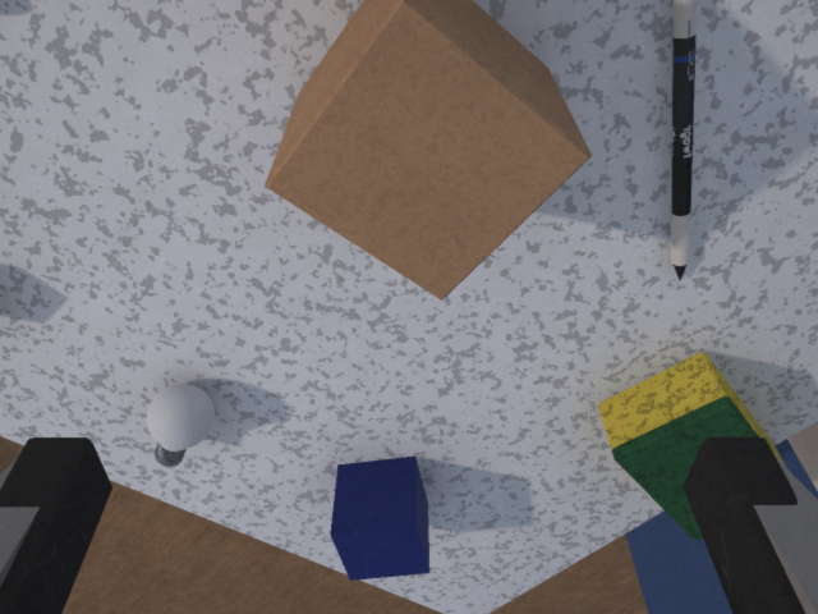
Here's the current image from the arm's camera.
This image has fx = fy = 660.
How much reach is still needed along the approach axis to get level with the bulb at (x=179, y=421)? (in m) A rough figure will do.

approx. 0.14 meters

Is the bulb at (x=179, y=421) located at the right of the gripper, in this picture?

no

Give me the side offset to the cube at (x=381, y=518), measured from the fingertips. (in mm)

11 millimeters to the left

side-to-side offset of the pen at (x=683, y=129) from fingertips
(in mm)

99 millimeters to the right

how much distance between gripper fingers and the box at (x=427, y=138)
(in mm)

approx. 95 millimeters

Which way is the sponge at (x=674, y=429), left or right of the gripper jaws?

right

